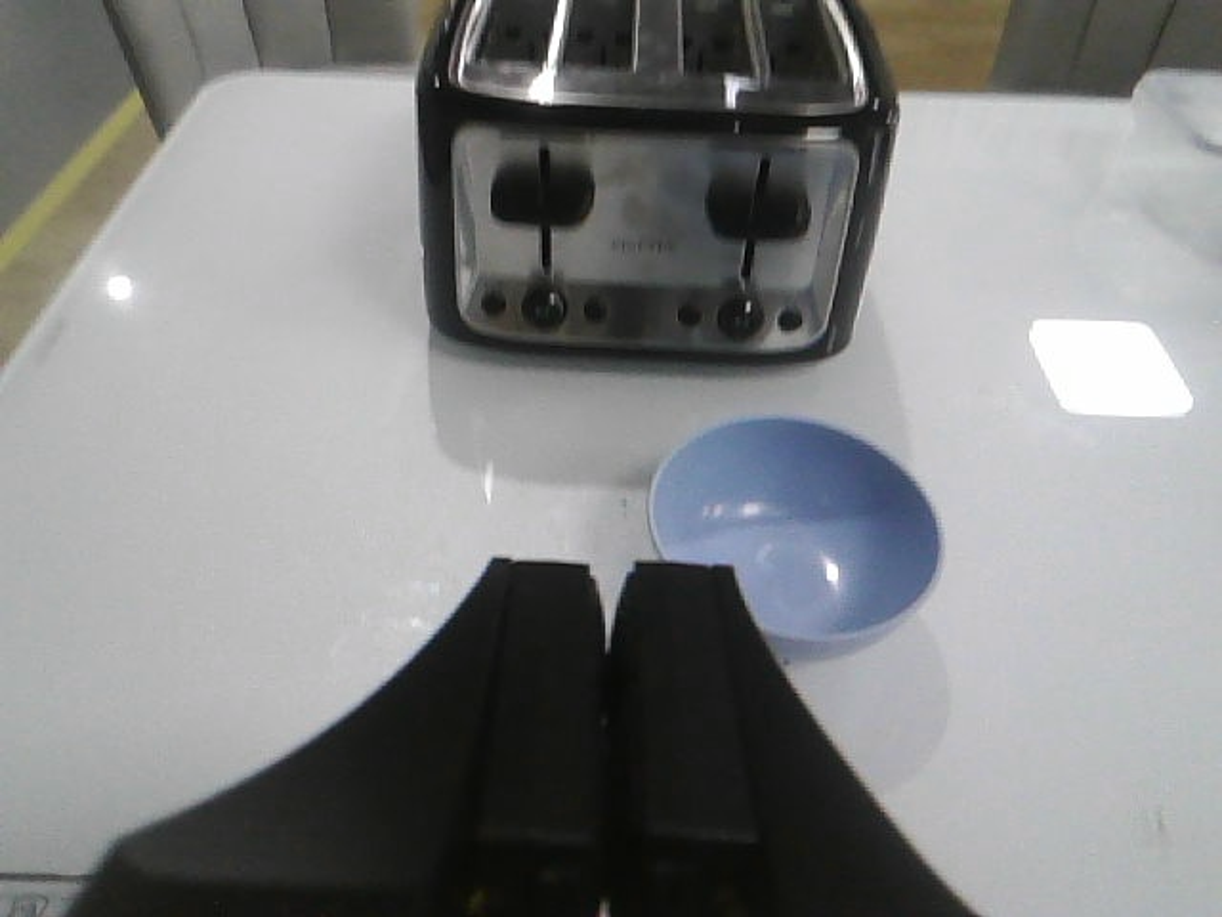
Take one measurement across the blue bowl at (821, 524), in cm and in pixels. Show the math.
Real size ≈ 12.9 cm
Edge pixels: (687, 443), (911, 606)
Size in pixels = √((911 − 687)² + (606 − 443)²) = 277 px
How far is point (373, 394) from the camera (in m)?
0.564
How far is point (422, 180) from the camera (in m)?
0.513
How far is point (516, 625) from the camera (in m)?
0.100
